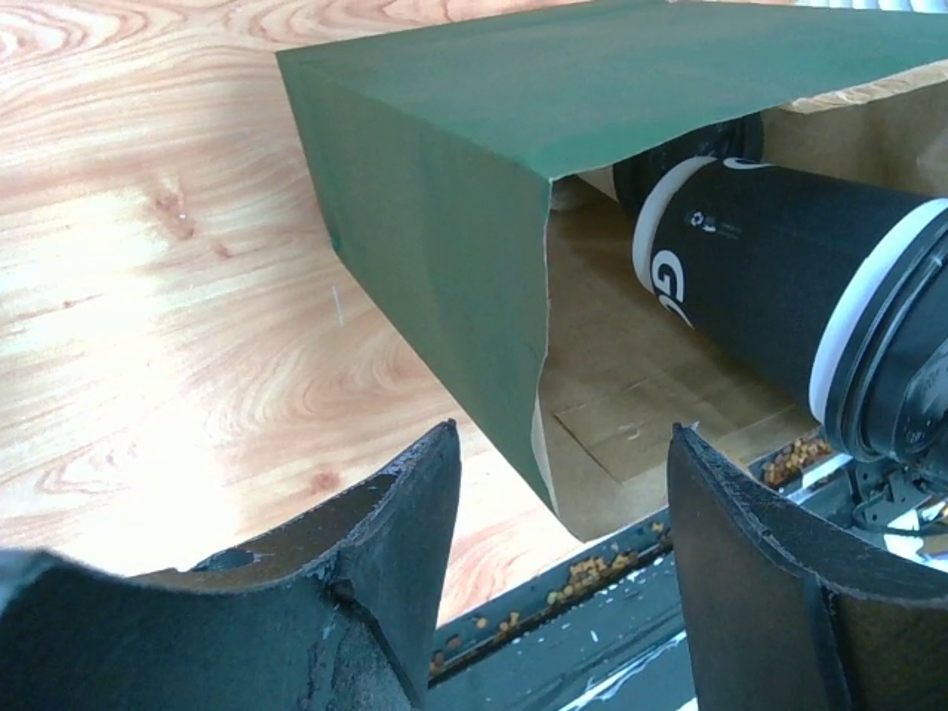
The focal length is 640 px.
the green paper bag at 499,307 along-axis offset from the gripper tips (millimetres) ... 30
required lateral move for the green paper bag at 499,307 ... left
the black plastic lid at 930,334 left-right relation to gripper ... right
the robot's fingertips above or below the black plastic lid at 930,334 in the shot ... below
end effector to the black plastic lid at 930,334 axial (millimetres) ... 35
